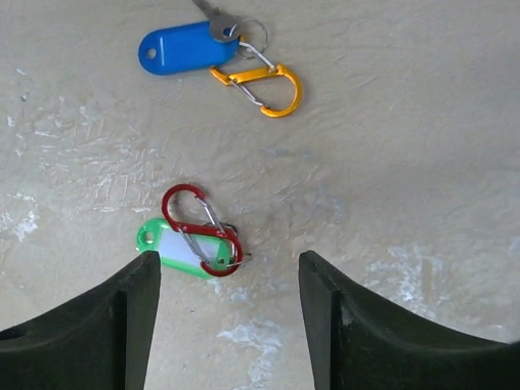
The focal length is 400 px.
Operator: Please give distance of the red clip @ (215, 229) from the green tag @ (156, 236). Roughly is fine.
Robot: 3 cm.
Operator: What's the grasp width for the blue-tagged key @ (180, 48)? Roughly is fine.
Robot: 2 cm.
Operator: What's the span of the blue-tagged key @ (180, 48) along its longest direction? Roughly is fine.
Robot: 5 cm.
